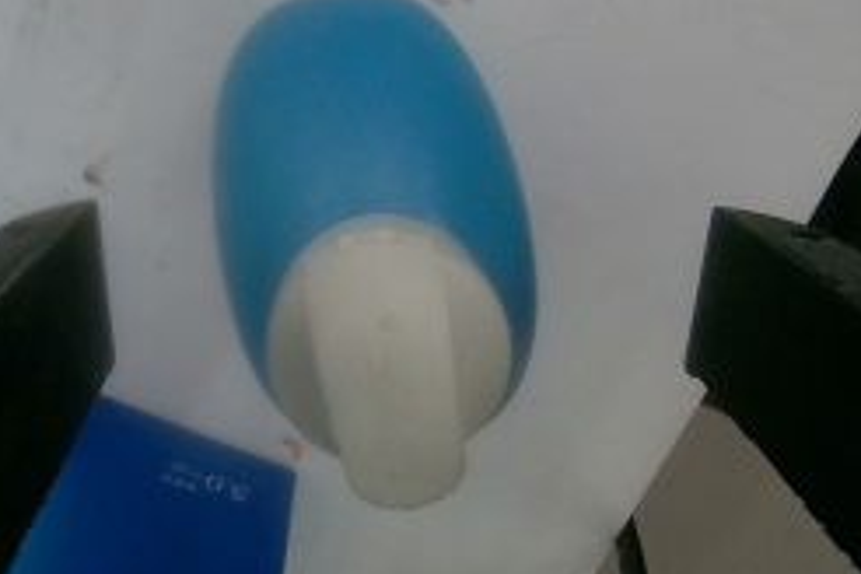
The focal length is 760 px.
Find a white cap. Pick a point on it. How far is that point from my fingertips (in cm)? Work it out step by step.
Where the fingertips would meet: pixel (390, 271), depth ≈ 11.4 cm
White cap: pixel (390, 362), depth ≈ 9.2 cm
Ahead = object depth - fingertip depth = 9.2 - 11.4 = -2.2 cm
Right of the fingertips ≈ -0.2 cm
Down from the fingertips ≈ 1.0 cm
Straight-line distance = sqrt(ahead^2 + right^2 + down^2) = sqrt((-2.2)^2 + (-0.2)^2 + 1.0^2) = 2.4 cm
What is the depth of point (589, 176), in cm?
28.2
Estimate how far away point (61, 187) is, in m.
0.289
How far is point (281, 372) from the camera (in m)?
0.103
